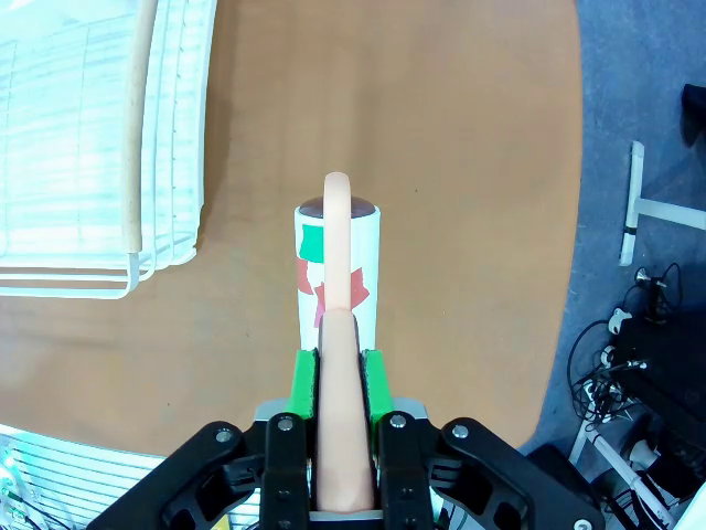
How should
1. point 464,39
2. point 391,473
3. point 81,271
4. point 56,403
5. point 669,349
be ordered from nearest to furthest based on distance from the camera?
point 391,473 → point 464,39 → point 81,271 → point 56,403 → point 669,349

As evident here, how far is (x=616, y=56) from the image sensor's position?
1.016 m

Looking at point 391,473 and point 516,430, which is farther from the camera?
point 516,430

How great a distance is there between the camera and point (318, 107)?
34.3 cm

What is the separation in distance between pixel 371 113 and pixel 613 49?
126.7 cm

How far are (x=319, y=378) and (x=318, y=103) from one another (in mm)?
277

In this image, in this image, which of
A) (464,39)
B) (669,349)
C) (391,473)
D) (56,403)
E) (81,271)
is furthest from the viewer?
(669,349)

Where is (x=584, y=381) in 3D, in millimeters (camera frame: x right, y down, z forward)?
(864, 407, 1285)

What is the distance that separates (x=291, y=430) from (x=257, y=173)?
29.0 centimetres

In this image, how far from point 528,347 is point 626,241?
1.074m

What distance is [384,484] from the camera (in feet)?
0.300

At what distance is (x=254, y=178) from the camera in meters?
0.356

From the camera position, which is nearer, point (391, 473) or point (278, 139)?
point (391, 473)

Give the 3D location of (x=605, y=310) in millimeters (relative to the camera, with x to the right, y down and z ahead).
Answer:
(916, 138, 1248)

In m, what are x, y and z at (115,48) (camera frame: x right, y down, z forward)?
(-0.241, -0.227, 0.306)

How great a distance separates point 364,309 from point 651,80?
1.557 metres

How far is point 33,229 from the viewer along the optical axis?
13.54 inches

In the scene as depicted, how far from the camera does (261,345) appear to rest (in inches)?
15.70

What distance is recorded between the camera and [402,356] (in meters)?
0.413

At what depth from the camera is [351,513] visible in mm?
86

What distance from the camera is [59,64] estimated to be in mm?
300

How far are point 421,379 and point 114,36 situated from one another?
49.3cm

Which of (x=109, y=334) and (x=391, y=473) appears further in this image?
(x=109, y=334)
